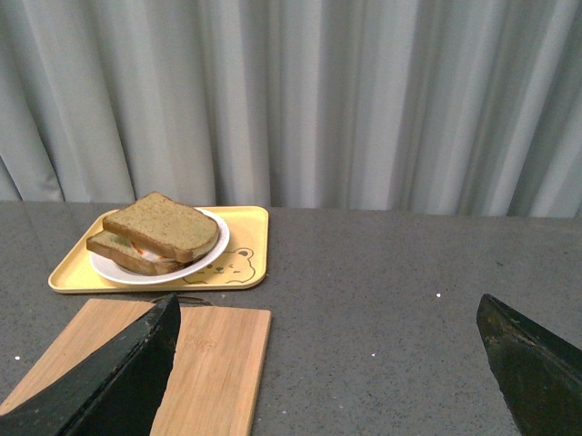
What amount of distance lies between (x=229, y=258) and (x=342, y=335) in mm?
224

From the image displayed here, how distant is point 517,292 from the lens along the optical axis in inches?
19.94

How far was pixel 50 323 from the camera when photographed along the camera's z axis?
1.497 feet

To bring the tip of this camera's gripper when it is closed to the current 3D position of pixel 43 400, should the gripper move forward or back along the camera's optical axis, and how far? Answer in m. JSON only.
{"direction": "back", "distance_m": 0.038}

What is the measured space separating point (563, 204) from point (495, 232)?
15.2cm

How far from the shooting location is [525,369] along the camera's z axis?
81mm

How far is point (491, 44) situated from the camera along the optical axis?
0.555 m

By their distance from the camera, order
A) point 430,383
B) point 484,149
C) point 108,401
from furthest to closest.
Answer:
point 484,149 → point 430,383 → point 108,401

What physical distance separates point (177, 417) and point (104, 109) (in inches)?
20.99

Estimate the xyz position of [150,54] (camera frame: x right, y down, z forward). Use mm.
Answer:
(-224, -266, 570)

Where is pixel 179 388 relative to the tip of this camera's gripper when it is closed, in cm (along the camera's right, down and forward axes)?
(-11.8, 14.1, 25.3)

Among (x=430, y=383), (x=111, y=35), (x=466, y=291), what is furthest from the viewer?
(x=111, y=35)

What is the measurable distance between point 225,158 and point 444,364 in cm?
50.5

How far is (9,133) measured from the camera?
65.7cm

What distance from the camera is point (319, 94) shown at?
620 mm

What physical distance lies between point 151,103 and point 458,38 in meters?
0.518

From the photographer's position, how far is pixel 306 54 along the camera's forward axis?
23.44 inches

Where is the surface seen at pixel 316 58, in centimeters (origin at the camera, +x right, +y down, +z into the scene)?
(4.1, -26.8, 58.9)

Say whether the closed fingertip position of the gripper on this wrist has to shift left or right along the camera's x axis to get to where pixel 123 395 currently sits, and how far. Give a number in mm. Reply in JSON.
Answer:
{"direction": "left", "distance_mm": 42}

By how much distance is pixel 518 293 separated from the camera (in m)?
0.503

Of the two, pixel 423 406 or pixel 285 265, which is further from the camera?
pixel 285 265

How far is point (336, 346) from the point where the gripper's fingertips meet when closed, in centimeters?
34.8

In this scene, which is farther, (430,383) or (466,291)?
(466,291)

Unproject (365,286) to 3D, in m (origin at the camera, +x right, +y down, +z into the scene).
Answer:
(0.104, 0.091, 0.514)

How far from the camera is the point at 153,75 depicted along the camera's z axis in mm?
589

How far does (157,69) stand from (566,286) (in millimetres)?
701

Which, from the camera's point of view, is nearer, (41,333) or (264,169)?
(41,333)
